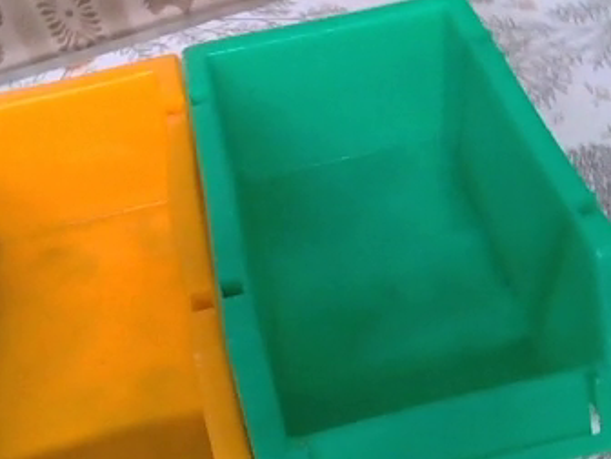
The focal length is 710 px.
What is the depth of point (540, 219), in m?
0.244
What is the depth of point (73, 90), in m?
0.285
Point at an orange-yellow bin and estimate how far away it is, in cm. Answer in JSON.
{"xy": [26, 303], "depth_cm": 31.2}
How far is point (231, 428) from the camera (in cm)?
20.8
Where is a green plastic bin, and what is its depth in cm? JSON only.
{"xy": [422, 266], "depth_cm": 30.5}
